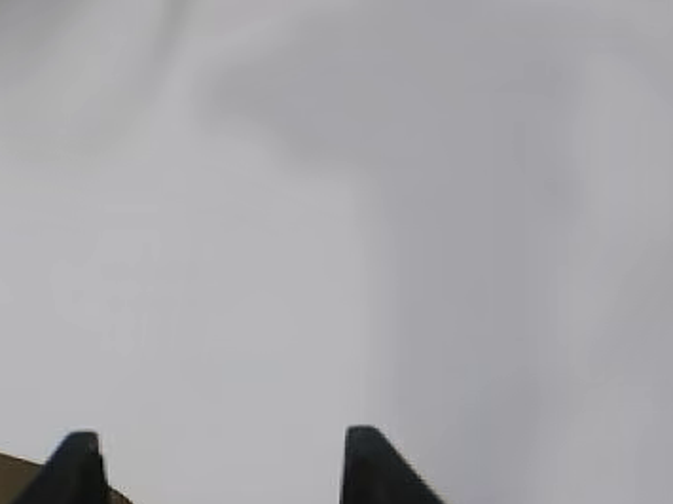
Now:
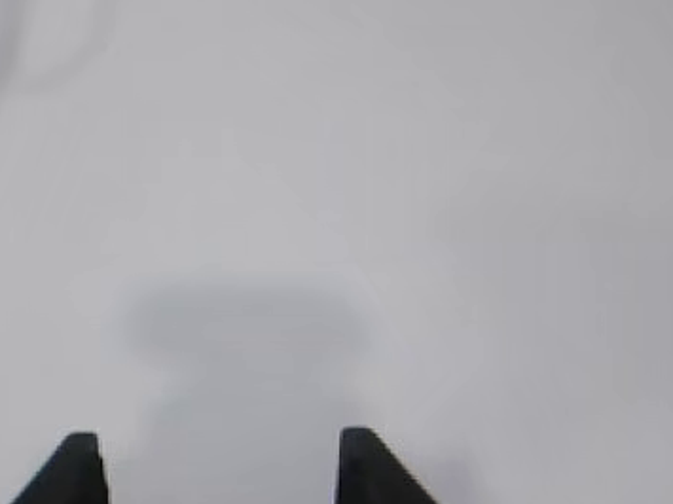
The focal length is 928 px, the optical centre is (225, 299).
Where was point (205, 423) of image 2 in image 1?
[319, 440]
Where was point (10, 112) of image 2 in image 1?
[183, 61]
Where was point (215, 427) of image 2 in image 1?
[326, 445]
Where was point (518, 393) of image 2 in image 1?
[616, 460]
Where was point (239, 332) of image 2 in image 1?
[366, 352]
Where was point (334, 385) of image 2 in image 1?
[443, 422]
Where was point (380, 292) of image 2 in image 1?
[510, 330]
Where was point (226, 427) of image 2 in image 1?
[337, 447]
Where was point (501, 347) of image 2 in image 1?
[613, 409]
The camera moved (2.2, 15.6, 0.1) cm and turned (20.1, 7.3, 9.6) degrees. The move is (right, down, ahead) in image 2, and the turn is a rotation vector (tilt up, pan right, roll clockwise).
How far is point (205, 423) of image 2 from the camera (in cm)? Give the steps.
Match in image 1: (319, 440)
Lens distortion: small
With the camera's turn undone = (319, 440) rotated by (-20.1, -7.3, -9.6) degrees = (258, 794)
Disparity in y = 794 − 423 = 371 px
Pixels from centre = 794 − 299 = 495 px
Depth = (focal length × move down − pixels from centre × move ahead) / disparity = (928 × 15.6 − 495 × 0.1) / 371 = (14476.8 − 49.5) / 371 = 14427.3 / 371 = 38.9 cm
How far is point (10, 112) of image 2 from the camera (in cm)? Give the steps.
Match in image 1: (183, 61)
Lens distortion: small
With the camera's turn undone = (183, 61) rotated by (-20.1, -7.3, -9.6) degrees = (53, 410)
Disparity in y = 410 − 112 = 298 px
Pixels from centre = 410 − 299 = 111 px
Depth = (focal length × move down − pixels from centre × move ahead) / disparity = (928 × 15.6 − 111 × 0.1) / 298 = (14476.8 − 11.1) / 298 = 14465.7 / 298 = 48.5 cm
